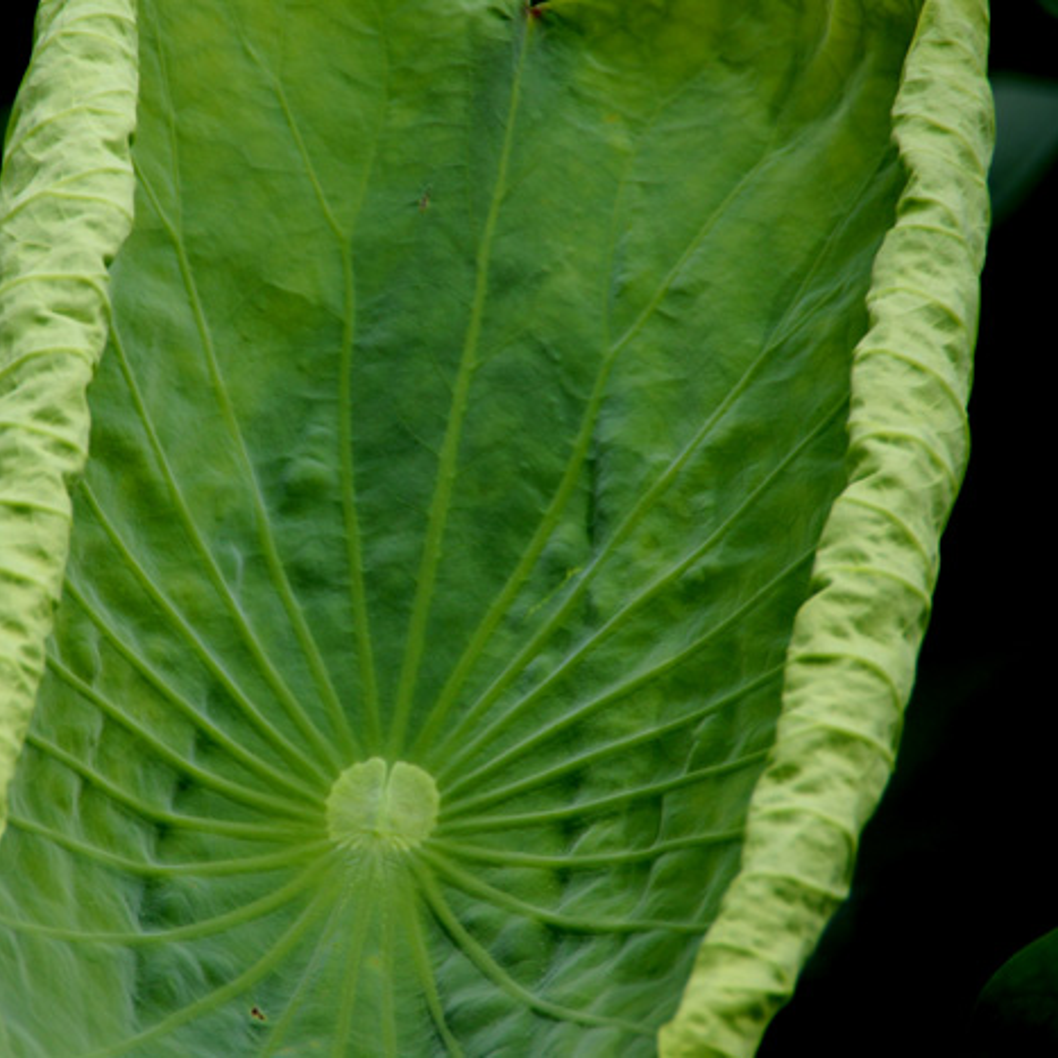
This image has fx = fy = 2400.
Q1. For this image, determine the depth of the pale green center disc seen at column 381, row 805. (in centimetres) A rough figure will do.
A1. 50 cm.

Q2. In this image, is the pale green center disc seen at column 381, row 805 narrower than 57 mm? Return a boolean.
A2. True

